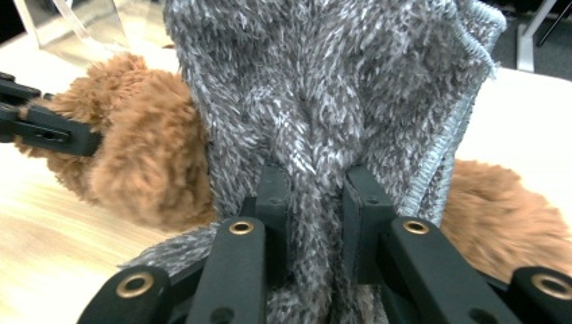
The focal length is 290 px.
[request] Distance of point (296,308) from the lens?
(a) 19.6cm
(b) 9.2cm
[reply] (b)
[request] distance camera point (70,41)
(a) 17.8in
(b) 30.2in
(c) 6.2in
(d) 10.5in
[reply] (a)
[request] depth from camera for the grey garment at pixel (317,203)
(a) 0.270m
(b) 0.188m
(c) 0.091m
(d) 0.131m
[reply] (c)
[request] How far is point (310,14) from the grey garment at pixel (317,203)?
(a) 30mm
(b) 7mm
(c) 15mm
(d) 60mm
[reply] (d)
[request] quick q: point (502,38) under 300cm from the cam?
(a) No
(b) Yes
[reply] (b)
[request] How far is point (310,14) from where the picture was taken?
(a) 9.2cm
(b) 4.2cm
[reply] (a)
